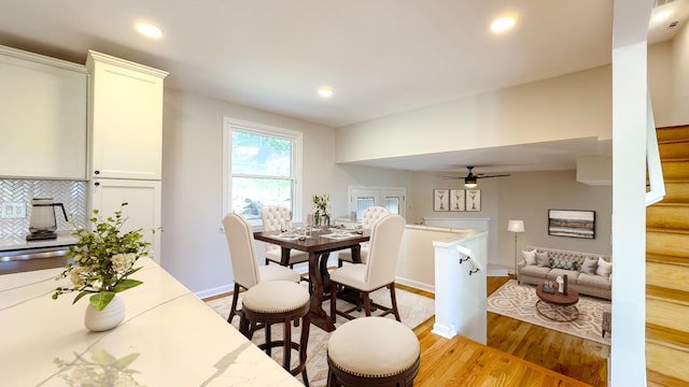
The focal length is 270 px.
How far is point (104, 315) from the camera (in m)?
0.843
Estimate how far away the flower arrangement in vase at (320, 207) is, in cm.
325.2
